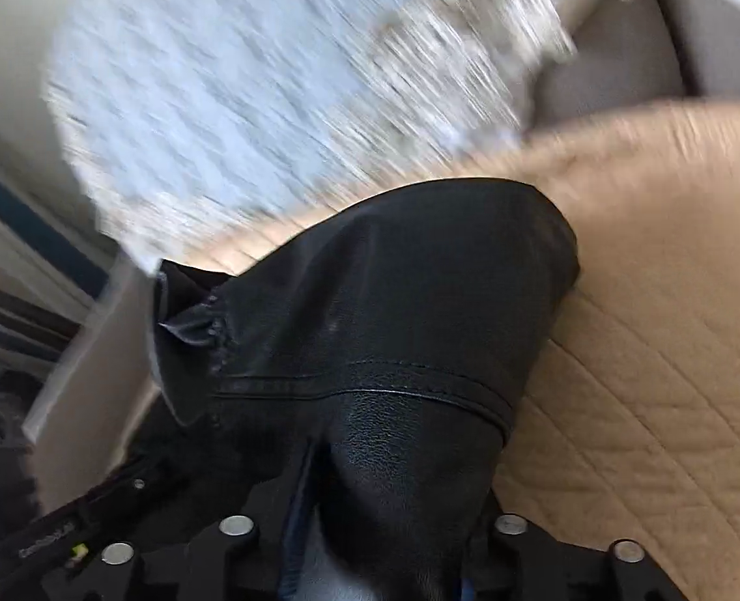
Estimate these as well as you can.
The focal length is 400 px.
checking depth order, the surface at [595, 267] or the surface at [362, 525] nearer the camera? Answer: The surface at [362, 525].
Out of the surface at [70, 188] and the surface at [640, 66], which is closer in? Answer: The surface at [640, 66].
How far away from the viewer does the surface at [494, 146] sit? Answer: 24.8 cm.
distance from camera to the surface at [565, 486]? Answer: 14.5 cm.
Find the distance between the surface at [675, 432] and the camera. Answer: 12.9 cm.
